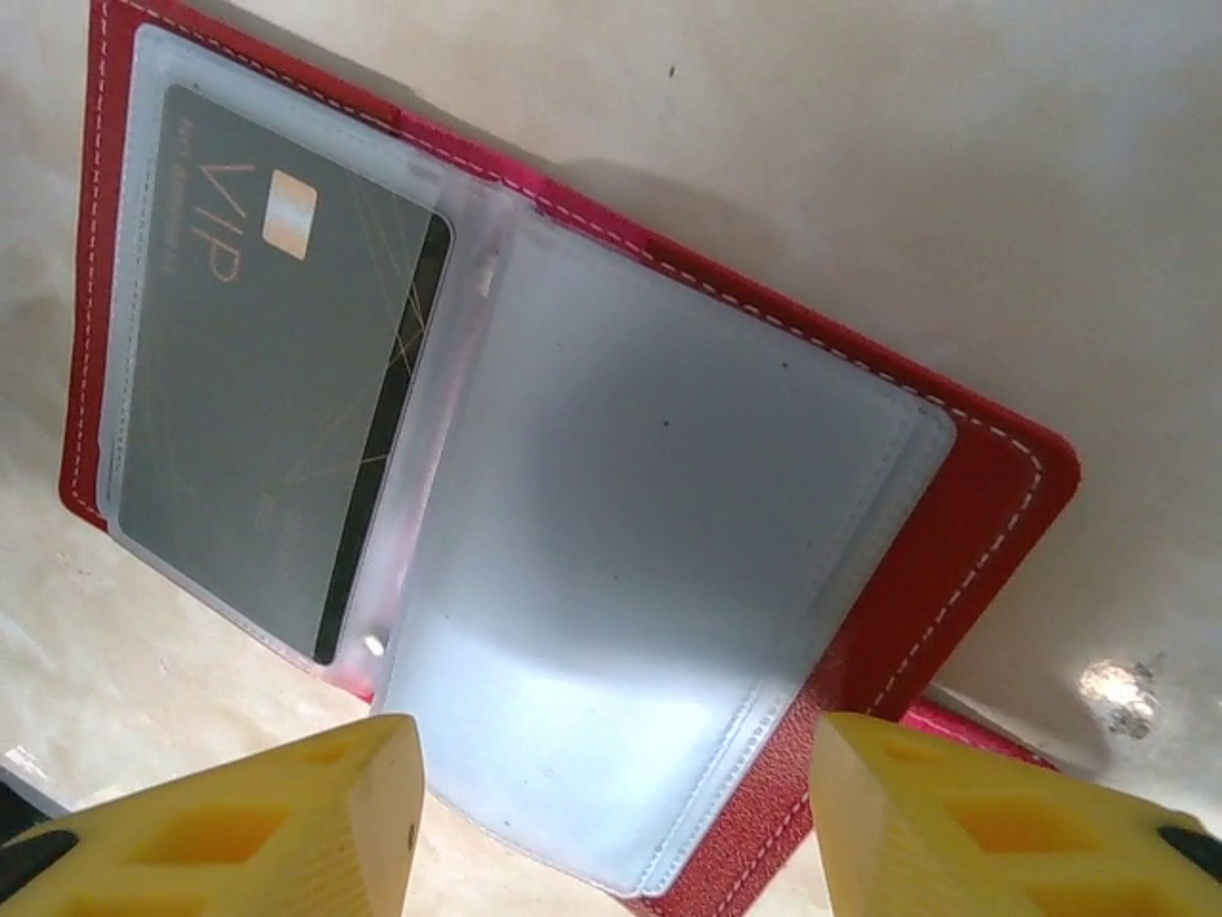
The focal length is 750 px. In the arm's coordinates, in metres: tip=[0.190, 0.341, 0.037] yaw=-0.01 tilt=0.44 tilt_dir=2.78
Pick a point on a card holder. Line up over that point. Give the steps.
Card holder: at (673, 516)
Where the gripper would land: (661, 681)
Gap right in the image ≈ 0.001 m
Gap up in the image ≈ 0.026 m
Image right, in the arm's axes = (cos(yaw), sin(yaw)) = (cos(-0.01), sin(-0.01)) = (1.000, -0.010)
Image up, in the arm's axes = (-sin(yaw), cos(yaw)) = (0.010, 1.000)
Move = gap right × image right + gap up × image up = 0.001 × (1.000, -0.010) + 0.026 × (0.010, 1.000) = (0.001, 0.026) m
New position = tip + move = (0.190, 0.341) + (0.001, 0.026) = (0.191, 0.367) m
Distance to move = √(0.001² + 0.026²) = 0.026 m
Lined up to begin with (within 0.02 m)? 0.026 ≥ 0.02, so no
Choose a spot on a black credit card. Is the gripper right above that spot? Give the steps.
Black credit card: at (294, 272)
Where the gripper would land: (661, 681)
Gap right in the image ≈ -0.061 m
Gap up in the image ≈ 0.056 m
Image right, in the arm's axes = (cos(yaw), sin(yaw)) = (cos(-0.01), sin(-0.01)) = (1.000, -0.010)
Image up, in the arm's axes = (-sin(yaw), cos(yaw)) = (0.010, 1.000)
Move = gap right × image right + gap up × image up = -0.061 × (1.000, -0.010) + 0.056 × (0.010, 1.000) = (-0.060, 0.057) m
New position = tip + move = (0.190, 0.341) + (-0.060, 0.057) = (0.130, 0.398) m
Distance to move = √((-0.060)² + 0.057²) = 0.083 m
Lined up (within 0.02 m)? 0.083 ≥ 0.02, so no
